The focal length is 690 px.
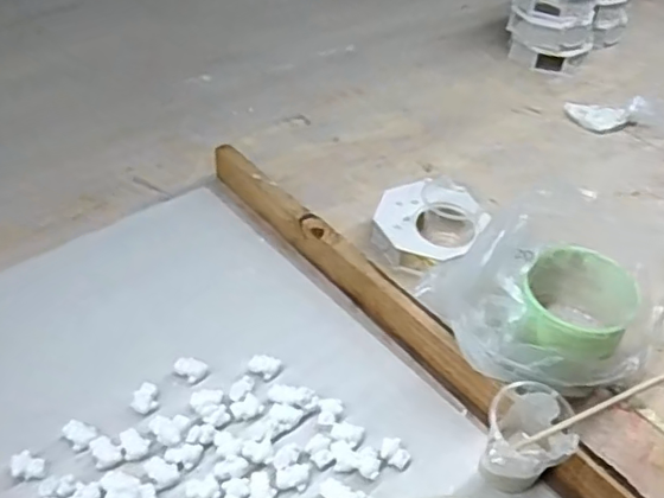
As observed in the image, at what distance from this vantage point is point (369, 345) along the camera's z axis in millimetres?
619

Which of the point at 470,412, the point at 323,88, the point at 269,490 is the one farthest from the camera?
the point at 323,88

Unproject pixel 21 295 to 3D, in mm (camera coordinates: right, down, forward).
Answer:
(-275, 42, 633)

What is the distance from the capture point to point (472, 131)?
2.923 feet

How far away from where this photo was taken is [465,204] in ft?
2.353

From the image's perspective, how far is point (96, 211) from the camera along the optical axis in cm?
75.0

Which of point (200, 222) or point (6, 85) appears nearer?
point (200, 222)

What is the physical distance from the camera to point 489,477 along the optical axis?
530 millimetres

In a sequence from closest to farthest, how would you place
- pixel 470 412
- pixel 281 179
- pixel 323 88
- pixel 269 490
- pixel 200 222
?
pixel 269 490, pixel 470 412, pixel 200 222, pixel 281 179, pixel 323 88

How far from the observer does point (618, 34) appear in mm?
1078

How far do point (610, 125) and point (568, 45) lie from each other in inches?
5.96

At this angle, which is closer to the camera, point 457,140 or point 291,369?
point 291,369

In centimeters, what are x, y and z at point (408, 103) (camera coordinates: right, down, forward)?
(10.4, -19.5, 93.6)

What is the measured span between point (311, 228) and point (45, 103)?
1.283ft

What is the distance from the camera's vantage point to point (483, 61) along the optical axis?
1018 mm

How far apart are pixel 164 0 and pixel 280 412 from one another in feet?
2.533

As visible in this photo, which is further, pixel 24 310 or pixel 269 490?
pixel 24 310

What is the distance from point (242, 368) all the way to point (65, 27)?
59.4cm

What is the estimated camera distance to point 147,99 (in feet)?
2.882

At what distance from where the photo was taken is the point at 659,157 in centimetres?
87.0

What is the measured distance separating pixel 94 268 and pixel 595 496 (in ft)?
1.575

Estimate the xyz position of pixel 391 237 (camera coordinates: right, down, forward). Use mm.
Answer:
(61, -11, 702)

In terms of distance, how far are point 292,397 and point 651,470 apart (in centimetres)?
30.6
